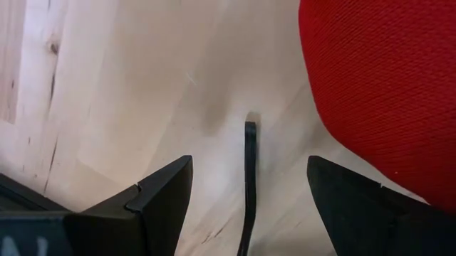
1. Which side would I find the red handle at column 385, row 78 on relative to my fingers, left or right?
Right
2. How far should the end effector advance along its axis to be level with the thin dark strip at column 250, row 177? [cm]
About 1.5 cm
